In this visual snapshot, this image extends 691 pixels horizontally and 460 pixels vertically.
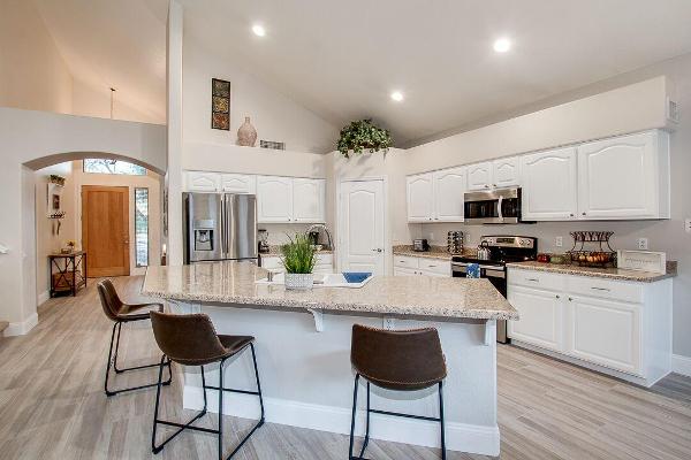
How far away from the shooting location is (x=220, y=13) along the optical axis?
4.38 m

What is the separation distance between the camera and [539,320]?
358 cm

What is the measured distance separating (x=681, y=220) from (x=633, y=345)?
115cm

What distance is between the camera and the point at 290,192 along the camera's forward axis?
559 centimetres

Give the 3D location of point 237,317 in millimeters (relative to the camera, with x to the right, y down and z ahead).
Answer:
(-717, 587, 2506)

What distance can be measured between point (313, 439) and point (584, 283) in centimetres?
258

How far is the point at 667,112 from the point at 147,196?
1001 cm

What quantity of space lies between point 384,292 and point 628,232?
277 cm

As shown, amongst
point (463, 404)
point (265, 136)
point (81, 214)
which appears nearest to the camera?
point (463, 404)

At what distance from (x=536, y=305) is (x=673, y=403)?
1.17 meters

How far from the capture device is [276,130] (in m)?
5.88

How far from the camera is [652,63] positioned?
329 cm

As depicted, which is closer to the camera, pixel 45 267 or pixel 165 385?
pixel 165 385

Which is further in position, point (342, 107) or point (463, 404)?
point (342, 107)

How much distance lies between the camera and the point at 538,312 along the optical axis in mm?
3590

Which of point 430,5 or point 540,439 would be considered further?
point 430,5

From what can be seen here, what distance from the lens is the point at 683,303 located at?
3.19 m

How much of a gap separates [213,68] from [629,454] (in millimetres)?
6018

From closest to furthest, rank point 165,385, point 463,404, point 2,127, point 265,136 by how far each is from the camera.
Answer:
point 463,404
point 165,385
point 2,127
point 265,136

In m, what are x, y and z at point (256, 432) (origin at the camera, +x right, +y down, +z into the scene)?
(-0.55, 1.26, 2.34)

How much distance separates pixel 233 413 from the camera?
2.54 m

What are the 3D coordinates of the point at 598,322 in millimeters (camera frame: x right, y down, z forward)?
(2118, 777, 3152)

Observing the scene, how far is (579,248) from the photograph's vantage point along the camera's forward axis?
3812mm
